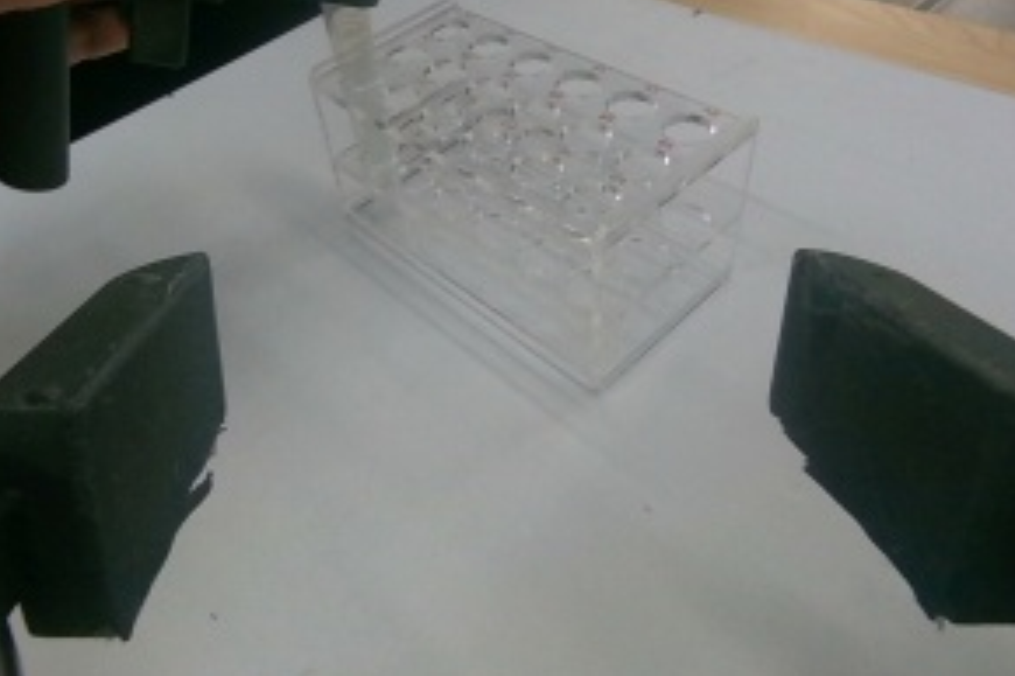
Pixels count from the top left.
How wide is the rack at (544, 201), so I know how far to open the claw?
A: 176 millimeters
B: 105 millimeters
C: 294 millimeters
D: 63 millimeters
B: 105 millimeters

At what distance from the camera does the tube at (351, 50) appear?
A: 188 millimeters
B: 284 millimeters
B: 284 millimeters

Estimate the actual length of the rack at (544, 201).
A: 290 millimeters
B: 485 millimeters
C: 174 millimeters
C: 174 millimeters

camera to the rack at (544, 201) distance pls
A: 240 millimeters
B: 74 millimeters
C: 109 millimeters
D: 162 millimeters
A: 240 millimeters

